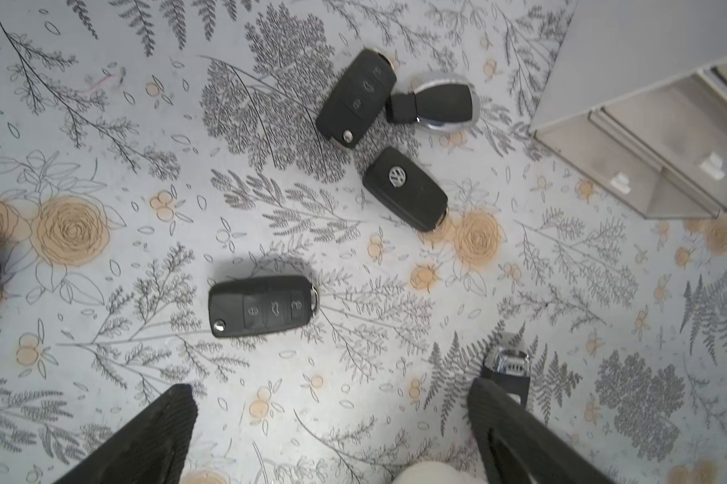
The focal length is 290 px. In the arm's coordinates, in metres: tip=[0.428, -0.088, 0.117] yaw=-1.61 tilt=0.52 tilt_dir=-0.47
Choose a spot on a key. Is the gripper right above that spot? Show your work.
Key: at (263, 306)
Going straight down, the gripper lands at: (294, 317)
Error right in the image: about -0.019 m
Error up in the image: about 0.008 m
Image right, in the arm's axes = (cos(yaw), sin(yaw)) = (cos(-1.61), sin(-1.61)) = (-0.039, -0.999)
Image up, in the arm's axes = (-sin(yaw), cos(yaw)) = (0.999, -0.039)
Move = error right * image right + error up * image up = -0.019 * (-0.039, -0.999) + 0.008 * (0.999, -0.039) = (0.009, 0.019) m
Goal = tip + move = (0.428, -0.088) + (0.009, 0.019) = (0.437, -0.069) m
Distance to move = sqrt(0.009^2 + 0.019^2) = 0.021 m
Lined up (within 0.02 m)? 0.021 >= 0.02, so no
